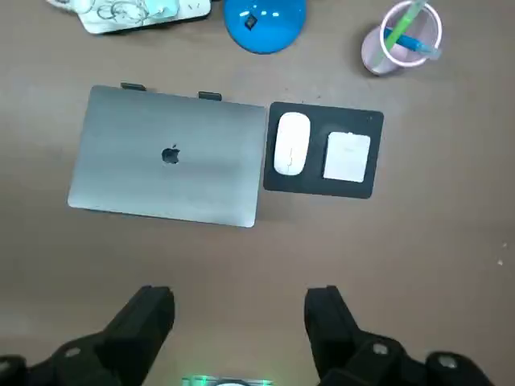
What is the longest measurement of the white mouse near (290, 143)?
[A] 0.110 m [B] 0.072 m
A
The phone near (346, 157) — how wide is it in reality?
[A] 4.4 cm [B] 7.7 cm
B
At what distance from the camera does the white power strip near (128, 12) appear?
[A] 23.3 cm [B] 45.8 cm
B
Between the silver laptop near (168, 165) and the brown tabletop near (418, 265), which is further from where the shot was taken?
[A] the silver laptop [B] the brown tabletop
B
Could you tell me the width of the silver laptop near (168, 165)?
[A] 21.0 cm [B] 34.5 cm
A
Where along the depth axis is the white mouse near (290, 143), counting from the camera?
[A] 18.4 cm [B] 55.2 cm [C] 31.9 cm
B
